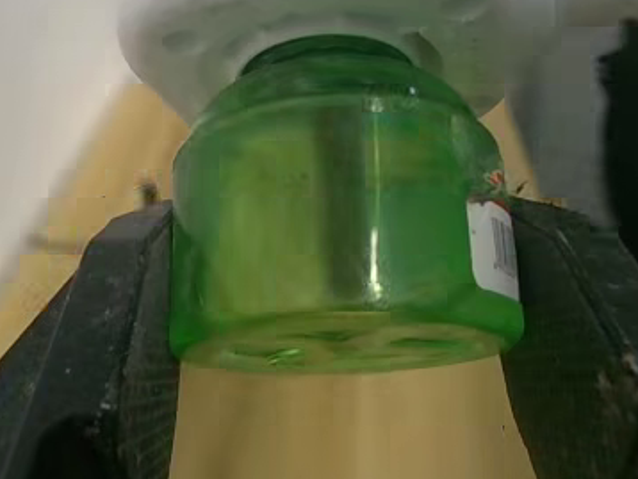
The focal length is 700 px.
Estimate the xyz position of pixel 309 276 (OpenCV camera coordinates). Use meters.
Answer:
(-0.001, 0.003, 0.069)

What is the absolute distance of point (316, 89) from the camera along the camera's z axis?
0.235 feet

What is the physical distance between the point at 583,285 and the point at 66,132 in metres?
0.405

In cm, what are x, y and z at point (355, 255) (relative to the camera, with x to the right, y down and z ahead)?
(0.3, 0.1, 6.8)

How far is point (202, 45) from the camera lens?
0.271 ft

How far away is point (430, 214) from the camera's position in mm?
71

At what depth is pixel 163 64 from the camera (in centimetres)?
8.6

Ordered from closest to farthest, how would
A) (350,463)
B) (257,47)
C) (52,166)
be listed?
(257,47) < (350,463) < (52,166)

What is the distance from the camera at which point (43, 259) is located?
387mm

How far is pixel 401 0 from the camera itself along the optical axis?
0.076 meters

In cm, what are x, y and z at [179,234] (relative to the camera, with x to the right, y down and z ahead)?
(-1.6, -0.1, 7.8)

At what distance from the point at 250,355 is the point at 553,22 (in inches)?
2.18

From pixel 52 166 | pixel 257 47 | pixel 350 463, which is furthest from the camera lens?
pixel 52 166

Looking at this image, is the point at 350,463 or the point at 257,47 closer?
the point at 257,47

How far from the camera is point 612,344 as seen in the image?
6.5 cm

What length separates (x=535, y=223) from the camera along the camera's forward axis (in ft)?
0.263

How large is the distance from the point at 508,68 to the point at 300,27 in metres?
0.028

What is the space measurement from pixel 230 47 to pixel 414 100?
25mm

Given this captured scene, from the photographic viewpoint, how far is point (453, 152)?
0.074 meters

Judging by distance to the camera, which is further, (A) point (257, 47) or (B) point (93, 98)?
(B) point (93, 98)

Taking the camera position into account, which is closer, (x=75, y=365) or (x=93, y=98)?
(x=75, y=365)
